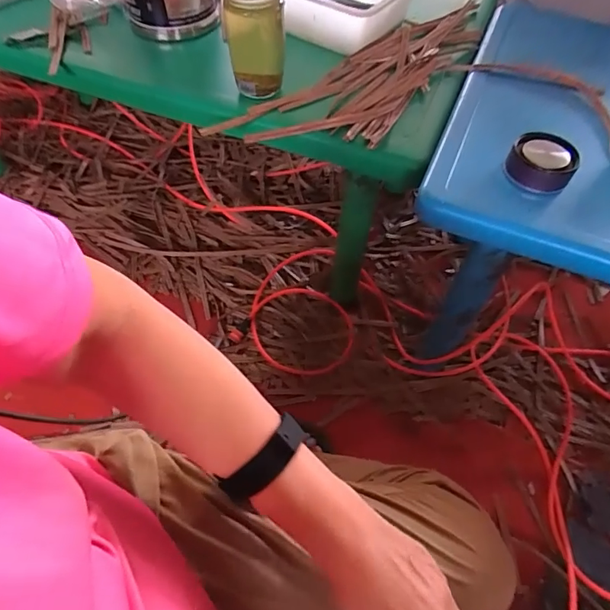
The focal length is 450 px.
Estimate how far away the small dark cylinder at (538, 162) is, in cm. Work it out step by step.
Edges: (504, 163), (579, 162)
Real size ≈ 9.0 cm
Apparent size = √((579 - 504)² + (163 - 162)²) = 75 px
Distance from the camera = focal length · real size / apparent size = 450 · 9.0 / 75 = 54.0 cm
